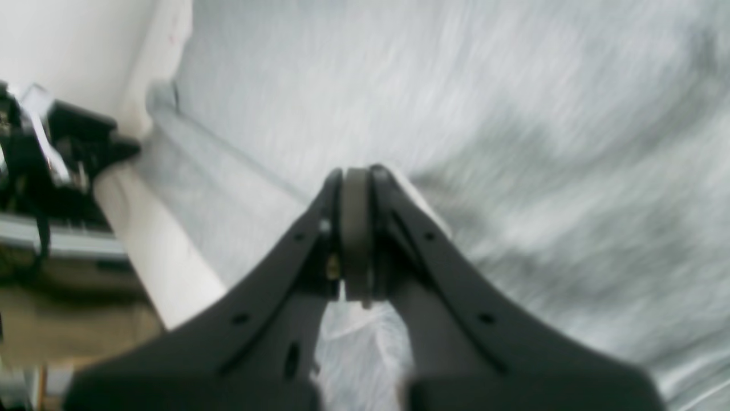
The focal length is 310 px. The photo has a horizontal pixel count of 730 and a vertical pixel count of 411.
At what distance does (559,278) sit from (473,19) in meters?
0.195

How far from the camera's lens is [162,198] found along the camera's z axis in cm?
45.9

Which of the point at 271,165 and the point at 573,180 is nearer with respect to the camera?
the point at 573,180

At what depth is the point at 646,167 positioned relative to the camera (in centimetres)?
16.8

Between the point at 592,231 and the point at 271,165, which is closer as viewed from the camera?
the point at 592,231

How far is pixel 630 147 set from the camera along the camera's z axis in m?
0.173

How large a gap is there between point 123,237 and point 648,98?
0.664m

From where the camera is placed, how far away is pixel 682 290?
0.152 metres

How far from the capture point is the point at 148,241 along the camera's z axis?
0.459 m

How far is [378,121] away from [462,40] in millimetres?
89

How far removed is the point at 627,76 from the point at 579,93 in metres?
0.025

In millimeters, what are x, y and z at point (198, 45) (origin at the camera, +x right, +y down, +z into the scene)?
(-268, -257, 497)

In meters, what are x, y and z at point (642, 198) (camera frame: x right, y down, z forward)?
(0.149, -0.004, 0.167)

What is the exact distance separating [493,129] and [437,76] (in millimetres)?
66

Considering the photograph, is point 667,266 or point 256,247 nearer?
point 667,266

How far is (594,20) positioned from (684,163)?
0.103m

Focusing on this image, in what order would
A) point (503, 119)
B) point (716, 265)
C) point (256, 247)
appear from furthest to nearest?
point (256, 247)
point (503, 119)
point (716, 265)

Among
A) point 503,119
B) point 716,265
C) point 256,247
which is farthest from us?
point 256,247

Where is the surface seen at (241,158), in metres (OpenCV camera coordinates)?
(-0.146, -0.055, 0.368)

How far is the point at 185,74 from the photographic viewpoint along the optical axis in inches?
19.85

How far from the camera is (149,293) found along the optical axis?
43.0 cm

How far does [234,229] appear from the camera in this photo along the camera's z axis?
0.347 meters

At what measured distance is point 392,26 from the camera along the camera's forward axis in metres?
0.280
